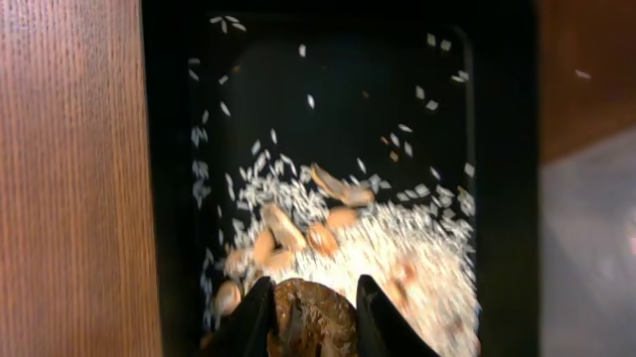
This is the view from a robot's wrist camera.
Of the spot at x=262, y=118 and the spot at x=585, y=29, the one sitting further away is the spot at x=585, y=29.
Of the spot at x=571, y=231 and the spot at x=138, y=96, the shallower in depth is the spot at x=138, y=96.
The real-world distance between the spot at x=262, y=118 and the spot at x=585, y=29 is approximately 9.0 in.
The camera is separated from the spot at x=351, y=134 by 7.3 in.
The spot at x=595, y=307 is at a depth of 8.9 in.
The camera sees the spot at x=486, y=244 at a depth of 7.8 in.
